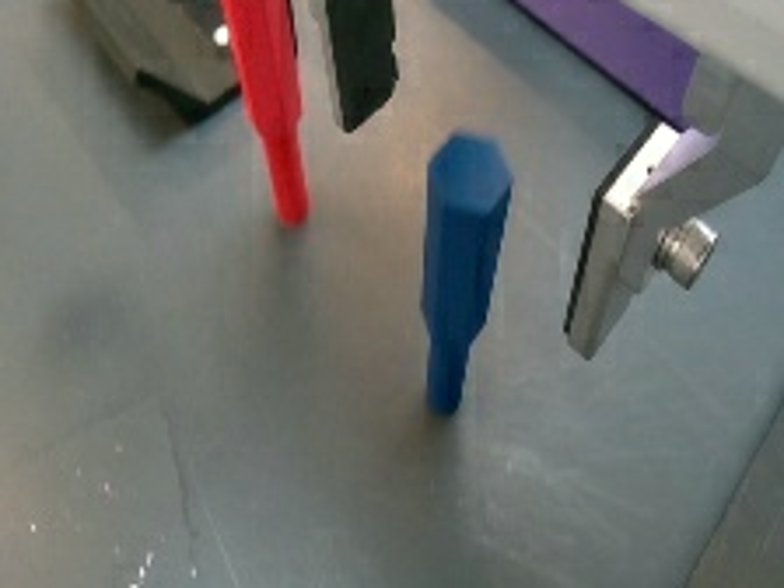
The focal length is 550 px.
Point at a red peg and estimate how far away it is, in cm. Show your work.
Location: (260, 71)
Endpoints: (238, 79), (296, 65)
Apparent span = √((296 - 238)² + (79 - 65)²) = 60 px
Physical span ≈ 2.2 cm
Depth = focal length × physical span / apparent span = 550 × 2.2 / 60 = 20.2 cm
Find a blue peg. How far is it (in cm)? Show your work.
Location: (456, 274)
Endpoints: (426, 273), (492, 276)
Apparent span = √((492 - 426)² + (276 - 273)²) = 66 px
Physical span ≈ 2.0 cm
Depth = focal length × physical span / apparent span = 550 × 2.0 / 66 = 16.7 cm
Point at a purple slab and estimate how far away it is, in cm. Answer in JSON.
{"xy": [579, 15], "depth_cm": 30.9}
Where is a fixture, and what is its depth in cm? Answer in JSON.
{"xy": [148, 22], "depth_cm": 30.6}
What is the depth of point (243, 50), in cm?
19.3
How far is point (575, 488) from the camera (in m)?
0.216
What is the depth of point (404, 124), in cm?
29.3
